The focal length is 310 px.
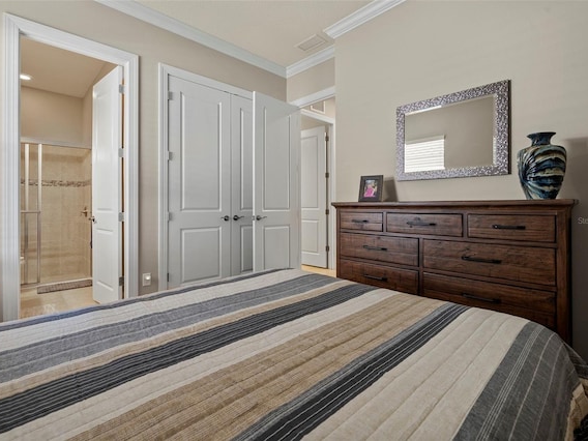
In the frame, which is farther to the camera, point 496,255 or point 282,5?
point 282,5

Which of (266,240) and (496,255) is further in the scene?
(266,240)

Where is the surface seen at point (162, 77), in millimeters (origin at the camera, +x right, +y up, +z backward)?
(-1318, 1426, -3033)

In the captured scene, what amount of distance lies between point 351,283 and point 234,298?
0.60 m

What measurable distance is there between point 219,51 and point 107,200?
6.78ft

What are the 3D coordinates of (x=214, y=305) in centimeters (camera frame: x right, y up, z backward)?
(-30, -32, -116)

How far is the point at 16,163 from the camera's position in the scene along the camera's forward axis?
227 centimetres

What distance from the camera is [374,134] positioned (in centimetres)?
290

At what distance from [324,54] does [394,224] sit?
2.41 meters

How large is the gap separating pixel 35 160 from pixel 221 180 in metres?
3.08

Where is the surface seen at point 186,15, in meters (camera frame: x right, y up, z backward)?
(-1.05, 2.00, -2.97)

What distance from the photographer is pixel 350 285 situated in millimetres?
1493

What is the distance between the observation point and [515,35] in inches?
84.6

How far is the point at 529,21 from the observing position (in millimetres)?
2093

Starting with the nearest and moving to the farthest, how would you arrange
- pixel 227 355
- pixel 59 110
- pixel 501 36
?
pixel 227 355, pixel 501 36, pixel 59 110

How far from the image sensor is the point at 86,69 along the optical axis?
12.8ft

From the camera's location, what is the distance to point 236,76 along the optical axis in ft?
12.1

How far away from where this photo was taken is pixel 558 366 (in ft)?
2.70

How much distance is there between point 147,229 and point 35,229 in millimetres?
2671

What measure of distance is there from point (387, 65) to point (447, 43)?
0.50 metres

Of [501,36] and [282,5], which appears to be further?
[282,5]

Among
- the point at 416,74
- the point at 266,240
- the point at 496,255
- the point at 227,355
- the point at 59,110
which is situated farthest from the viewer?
the point at 59,110

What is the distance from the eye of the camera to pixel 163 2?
110 inches
